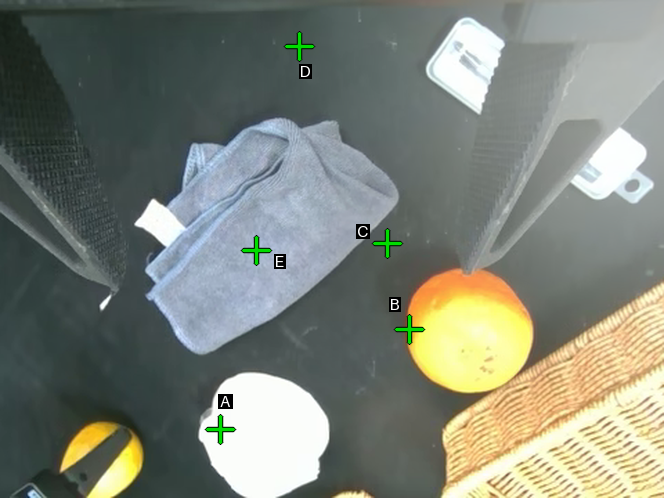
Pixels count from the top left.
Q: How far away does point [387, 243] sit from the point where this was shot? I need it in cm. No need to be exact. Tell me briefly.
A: It's roughly 30 cm from the lens.
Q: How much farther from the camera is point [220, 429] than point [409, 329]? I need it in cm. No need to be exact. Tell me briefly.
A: About 9 cm further away.
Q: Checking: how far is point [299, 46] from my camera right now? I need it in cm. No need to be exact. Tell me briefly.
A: That's 26 cm.
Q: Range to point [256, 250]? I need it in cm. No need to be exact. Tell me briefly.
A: The depth is 30 cm.
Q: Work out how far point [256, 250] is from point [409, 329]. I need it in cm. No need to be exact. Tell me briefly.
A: Just about 11 cm.
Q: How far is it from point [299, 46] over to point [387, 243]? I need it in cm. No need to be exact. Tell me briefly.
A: Estimated: 13 cm.
